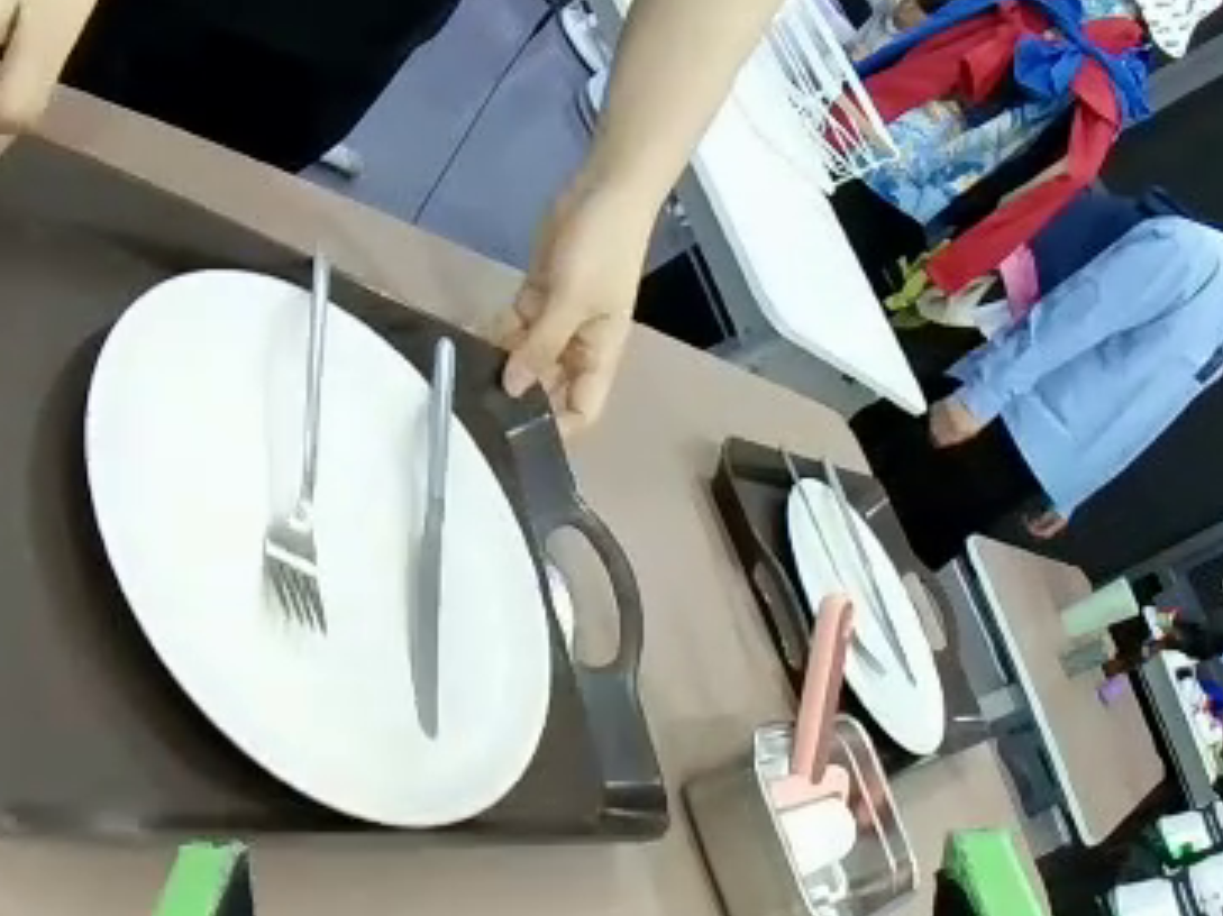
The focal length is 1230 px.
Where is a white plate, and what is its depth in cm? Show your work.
Pixel: (197, 392)
Edge pixels: (146, 294), (487, 804)
Apparent size = √((487 − 146)² + (804 − 294)²) = 613 px
Real size ≈ 25.5 cm
Distance = focal length × real size ÷ apparent size = 1230 × 25.5 ÷ 613 = 51.2 cm
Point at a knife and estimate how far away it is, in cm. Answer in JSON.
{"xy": [443, 351], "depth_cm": 63.6}
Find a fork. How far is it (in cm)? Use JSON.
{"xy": [288, 547], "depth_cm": 49.7}
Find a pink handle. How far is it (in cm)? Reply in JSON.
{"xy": [833, 671], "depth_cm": 69.7}
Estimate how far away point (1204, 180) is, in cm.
398.2
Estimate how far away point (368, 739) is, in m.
0.489
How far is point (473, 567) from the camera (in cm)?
58.5
